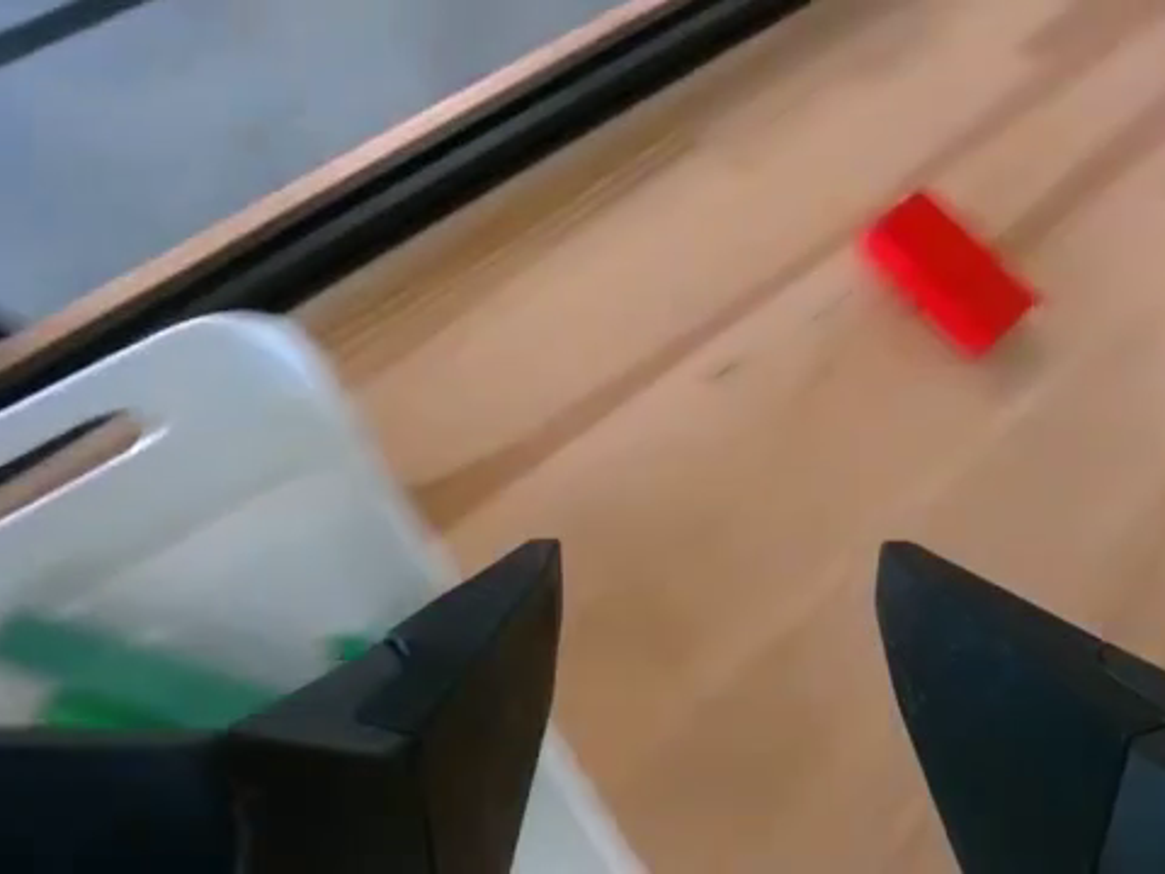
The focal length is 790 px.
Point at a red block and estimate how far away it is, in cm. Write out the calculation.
Pixel: (950, 277)
Edges: (883, 214), (1005, 329)
Span in the image = sqrt((1005 - 883)^2 + (329 - 214)^2) = 168 px
Physical span ≈ 5.8 cm
Depth = focal length * physical span / span in the image = 790 * 5.8 / 168 = 27.3 cm
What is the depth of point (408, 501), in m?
0.24
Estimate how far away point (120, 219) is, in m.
1.24
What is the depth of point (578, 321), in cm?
27.1
